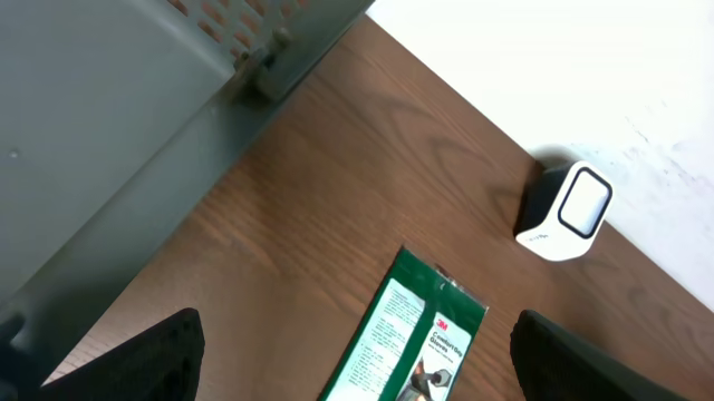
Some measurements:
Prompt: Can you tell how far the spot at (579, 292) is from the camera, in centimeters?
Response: 55.3 centimeters

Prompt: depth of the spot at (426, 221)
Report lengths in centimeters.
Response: 45.9 centimeters

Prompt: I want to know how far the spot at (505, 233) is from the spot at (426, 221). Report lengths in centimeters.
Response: 13.5 centimeters

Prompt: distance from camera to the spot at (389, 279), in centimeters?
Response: 41.7 centimeters

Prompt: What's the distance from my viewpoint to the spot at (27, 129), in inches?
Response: 11.9 inches

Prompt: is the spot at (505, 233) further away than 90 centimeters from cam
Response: Nope

